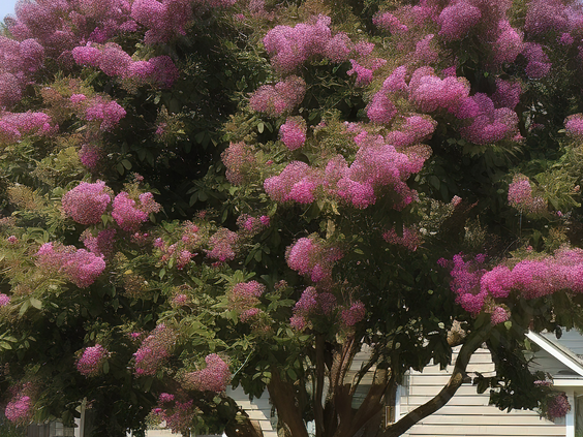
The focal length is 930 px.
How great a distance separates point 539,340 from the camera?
16002mm

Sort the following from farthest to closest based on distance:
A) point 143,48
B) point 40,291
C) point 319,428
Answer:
point 319,428, point 143,48, point 40,291

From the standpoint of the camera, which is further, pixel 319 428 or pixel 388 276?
pixel 319 428

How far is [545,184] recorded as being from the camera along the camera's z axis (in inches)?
278

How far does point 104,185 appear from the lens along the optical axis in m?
7.10

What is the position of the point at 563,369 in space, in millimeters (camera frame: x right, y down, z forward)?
(4649, 2575, 15597)

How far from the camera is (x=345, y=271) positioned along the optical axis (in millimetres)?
6858

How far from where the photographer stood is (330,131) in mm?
7157

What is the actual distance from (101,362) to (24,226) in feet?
5.11

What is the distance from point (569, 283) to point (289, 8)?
3497mm

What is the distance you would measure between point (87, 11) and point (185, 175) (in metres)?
1.64

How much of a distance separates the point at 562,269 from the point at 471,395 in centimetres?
991

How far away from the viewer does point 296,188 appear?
657cm

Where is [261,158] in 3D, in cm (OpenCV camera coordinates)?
(-23, -46, 722)

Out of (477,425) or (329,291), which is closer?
(329,291)

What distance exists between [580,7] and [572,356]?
8.51 m

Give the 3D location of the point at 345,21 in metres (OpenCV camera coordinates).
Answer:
(0.48, -1.73, 8.15)

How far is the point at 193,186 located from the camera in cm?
811

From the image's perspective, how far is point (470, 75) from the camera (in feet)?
25.3

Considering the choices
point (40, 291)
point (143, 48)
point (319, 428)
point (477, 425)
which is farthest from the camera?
point (477, 425)

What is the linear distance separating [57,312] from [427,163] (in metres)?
2.99

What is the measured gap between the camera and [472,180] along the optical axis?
298 inches

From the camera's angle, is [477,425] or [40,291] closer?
[40,291]
